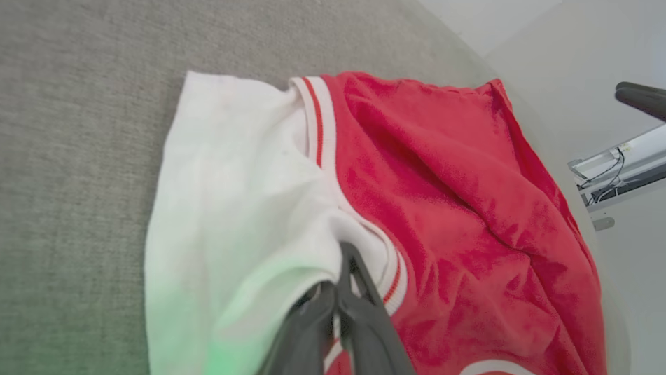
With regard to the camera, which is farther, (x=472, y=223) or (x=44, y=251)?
(x=472, y=223)

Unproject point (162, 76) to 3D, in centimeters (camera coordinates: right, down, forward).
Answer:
(-6.6, -4.3, 13.5)

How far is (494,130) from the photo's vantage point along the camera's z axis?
0.31 m

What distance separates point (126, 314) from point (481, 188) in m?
0.20

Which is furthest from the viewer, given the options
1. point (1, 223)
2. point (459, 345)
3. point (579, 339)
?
point (579, 339)

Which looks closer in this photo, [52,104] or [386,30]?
[52,104]

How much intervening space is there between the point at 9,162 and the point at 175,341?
0.230ft

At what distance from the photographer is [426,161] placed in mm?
200

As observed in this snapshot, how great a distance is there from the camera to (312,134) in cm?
14.7

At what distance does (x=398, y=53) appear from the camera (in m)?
0.26

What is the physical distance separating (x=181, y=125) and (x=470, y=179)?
0.17 meters

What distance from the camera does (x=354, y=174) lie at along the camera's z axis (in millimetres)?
164

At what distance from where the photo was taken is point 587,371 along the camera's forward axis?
0.793 feet

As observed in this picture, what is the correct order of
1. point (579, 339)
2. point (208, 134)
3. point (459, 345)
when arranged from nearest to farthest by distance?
point (208, 134), point (459, 345), point (579, 339)

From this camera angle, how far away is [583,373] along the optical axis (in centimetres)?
23.3

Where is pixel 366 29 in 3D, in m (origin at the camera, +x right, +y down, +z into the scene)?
(0.023, -0.110, 0.244)

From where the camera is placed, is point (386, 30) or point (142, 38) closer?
point (142, 38)

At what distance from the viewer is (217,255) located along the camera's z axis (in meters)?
0.11

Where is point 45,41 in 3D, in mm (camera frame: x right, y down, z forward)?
(-96, -49, 115)

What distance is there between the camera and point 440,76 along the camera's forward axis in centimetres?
29.7

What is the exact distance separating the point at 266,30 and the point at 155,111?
0.262ft

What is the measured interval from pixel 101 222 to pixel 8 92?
4.8 centimetres
